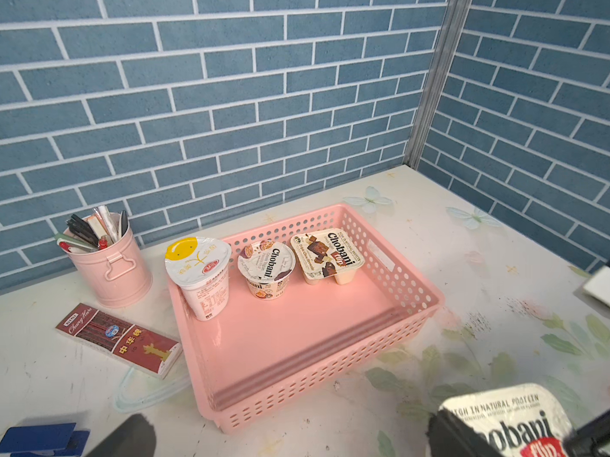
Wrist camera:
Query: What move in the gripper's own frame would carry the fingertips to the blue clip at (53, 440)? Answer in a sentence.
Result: For the tool tip to get to the blue clip at (53, 440), move it 264 millimeters left, 233 millimeters down and 136 millimeters forward.
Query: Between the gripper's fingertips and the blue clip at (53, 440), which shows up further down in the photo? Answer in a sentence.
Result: In the photo, the blue clip at (53, 440) appears further down.
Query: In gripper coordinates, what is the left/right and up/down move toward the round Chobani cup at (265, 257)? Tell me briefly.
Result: Shift 39 millimeters left and 137 millimeters down.
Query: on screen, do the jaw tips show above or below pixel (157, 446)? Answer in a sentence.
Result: The jaw tips appear above pixel (157, 446) in the camera image.
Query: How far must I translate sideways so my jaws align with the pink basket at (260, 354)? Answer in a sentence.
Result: Lining my fingers up with the pink basket at (260, 354) takes a sideways move of 42 millimeters left.
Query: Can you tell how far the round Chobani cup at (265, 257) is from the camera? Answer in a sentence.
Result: The estimated depth of the round Chobani cup at (265, 257) from the camera is 478 millimeters.
